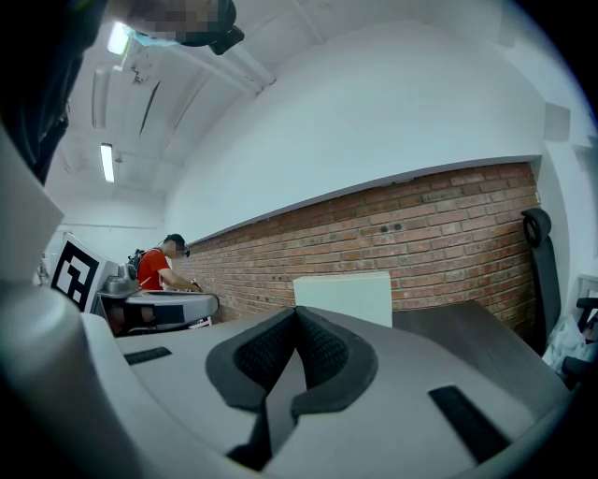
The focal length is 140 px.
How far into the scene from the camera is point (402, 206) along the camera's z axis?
2.055 ft

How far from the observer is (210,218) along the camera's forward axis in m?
1.353

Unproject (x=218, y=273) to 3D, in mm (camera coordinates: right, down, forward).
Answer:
(-926, 426, 1501)

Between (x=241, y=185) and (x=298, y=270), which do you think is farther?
(x=241, y=185)

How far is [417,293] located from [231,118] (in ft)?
7.600

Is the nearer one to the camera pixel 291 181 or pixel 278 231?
pixel 291 181

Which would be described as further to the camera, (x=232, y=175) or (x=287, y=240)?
(x=232, y=175)

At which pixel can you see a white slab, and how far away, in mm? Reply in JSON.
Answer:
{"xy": [343, 296], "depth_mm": 316}

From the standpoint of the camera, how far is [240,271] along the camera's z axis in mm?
1271

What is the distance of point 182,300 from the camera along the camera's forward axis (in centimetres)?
10.9

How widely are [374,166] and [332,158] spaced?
0.733 feet

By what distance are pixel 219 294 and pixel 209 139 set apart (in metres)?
2.060

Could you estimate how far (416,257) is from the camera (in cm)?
58.6

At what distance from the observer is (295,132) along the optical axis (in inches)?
31.94

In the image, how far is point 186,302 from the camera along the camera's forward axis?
0.362 feet

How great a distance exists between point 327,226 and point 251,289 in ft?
2.832

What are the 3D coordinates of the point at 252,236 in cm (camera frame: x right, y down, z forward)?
(-38.6, -0.8, 118.8)

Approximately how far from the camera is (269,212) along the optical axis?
36.08 inches
